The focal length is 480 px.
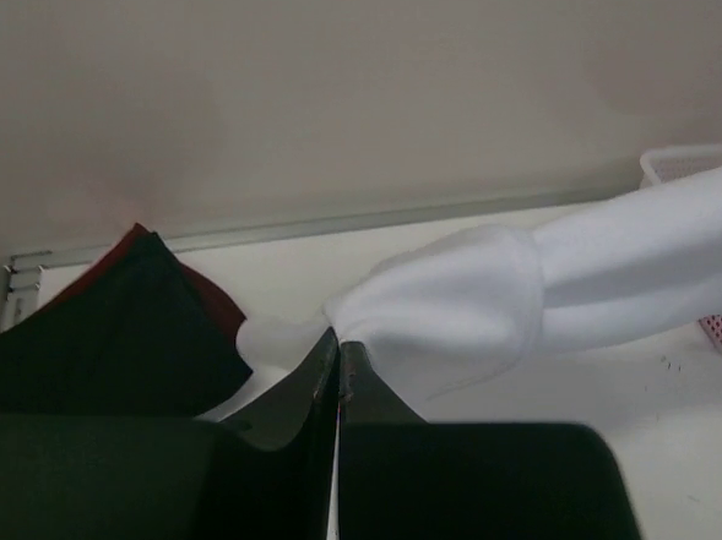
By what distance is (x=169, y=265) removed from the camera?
1.754 feet

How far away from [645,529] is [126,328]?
0.601m

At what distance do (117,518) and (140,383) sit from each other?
0.500m

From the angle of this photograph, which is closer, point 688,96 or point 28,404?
point 28,404

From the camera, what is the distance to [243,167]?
614mm

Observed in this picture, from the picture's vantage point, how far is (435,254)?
0.166 metres

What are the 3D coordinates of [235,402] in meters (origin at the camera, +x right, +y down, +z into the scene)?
(-0.146, 0.154, 0.557)

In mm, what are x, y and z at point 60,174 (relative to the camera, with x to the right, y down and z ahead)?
(-348, -111, 554)

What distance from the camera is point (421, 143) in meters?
0.654

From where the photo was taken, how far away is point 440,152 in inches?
26.67

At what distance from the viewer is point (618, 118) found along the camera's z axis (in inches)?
27.94

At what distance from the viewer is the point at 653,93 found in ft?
2.242

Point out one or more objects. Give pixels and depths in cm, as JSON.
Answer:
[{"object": "black t-shirt", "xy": [103, 343], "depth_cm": 47.6}]

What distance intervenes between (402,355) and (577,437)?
0.402 ft

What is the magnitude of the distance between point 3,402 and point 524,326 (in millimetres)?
477

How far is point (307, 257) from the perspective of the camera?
0.688 metres

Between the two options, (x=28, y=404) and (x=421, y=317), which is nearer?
(x=421, y=317)

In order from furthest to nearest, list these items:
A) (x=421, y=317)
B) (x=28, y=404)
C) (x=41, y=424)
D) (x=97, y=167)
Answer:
1. (x=97, y=167)
2. (x=28, y=404)
3. (x=421, y=317)
4. (x=41, y=424)
